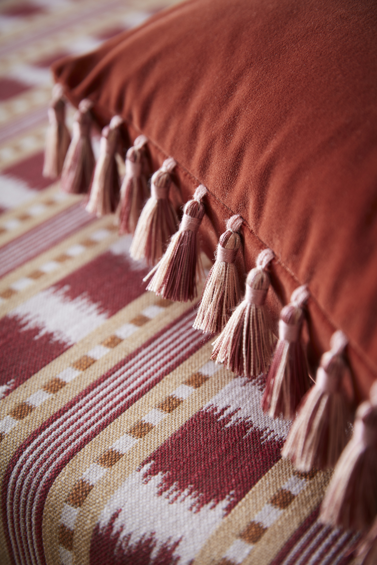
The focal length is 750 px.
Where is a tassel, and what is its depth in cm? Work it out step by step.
Pixel: (321, 415)
Edges: (307, 471), (341, 332)
Apparent size = √((341 - 307)² + (471 - 332)²) = 143 px
True size ≈ 5.2 cm
Depth = focal length · true size / apparent size = 750 · 5.2 / 143 = 27.3 cm
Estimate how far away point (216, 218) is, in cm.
33.0
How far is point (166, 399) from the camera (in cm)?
33.8
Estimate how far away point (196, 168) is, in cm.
33.0
